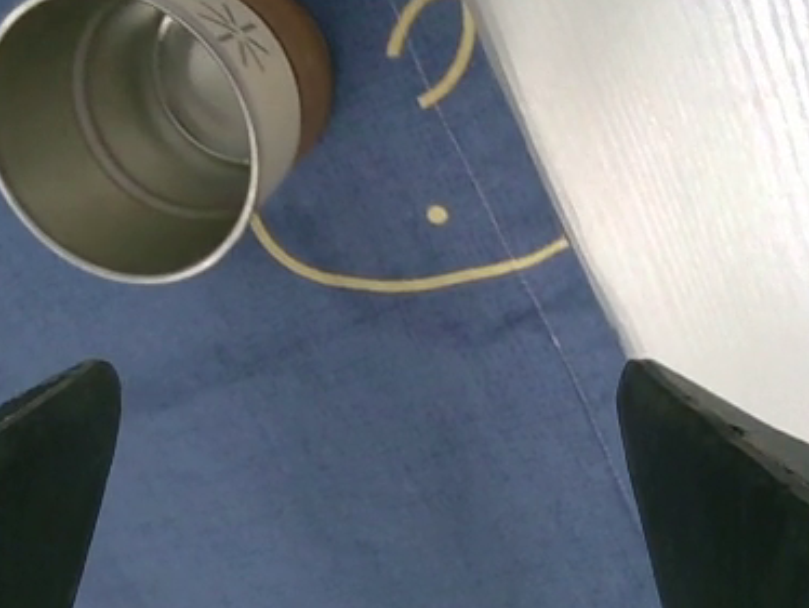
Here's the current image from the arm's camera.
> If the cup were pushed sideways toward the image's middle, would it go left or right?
right
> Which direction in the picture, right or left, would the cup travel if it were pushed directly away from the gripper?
left
